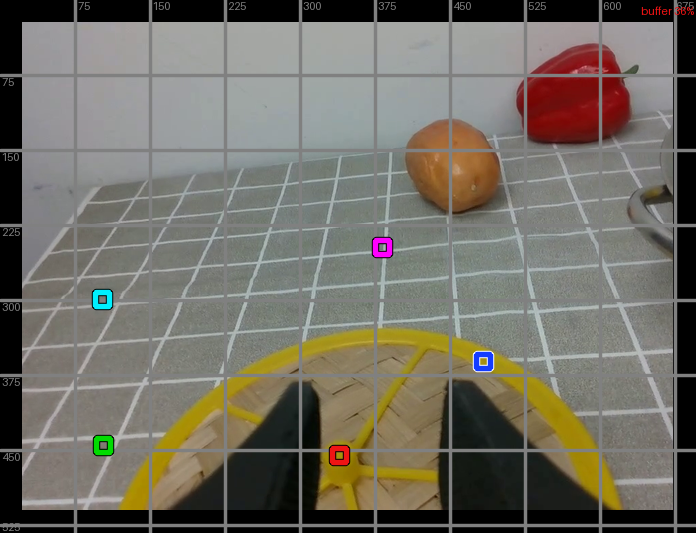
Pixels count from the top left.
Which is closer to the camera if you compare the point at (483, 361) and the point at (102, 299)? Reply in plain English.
The point at (483, 361), it seems.

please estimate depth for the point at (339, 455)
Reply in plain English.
Approximately 253 mm.

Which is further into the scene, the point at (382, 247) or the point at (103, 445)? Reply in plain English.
Probably the point at (382, 247).

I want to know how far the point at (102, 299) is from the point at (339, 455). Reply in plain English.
Close to 261 mm.

